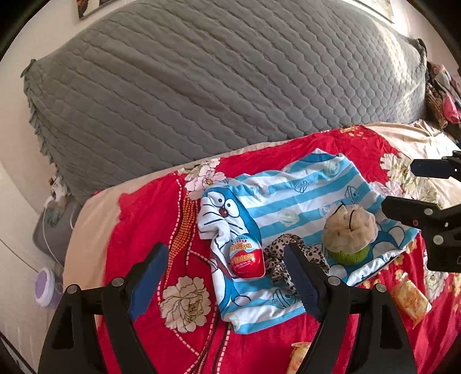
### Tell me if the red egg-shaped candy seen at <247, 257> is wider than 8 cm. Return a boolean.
false

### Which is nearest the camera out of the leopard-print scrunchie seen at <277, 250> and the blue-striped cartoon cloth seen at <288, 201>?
the leopard-print scrunchie

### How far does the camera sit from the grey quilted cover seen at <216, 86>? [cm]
39.8 cm

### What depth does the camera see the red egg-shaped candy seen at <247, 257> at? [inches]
8.9 in

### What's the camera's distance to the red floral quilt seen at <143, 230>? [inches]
12.8 in

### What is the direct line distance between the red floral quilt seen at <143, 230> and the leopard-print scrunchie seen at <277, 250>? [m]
0.255 m

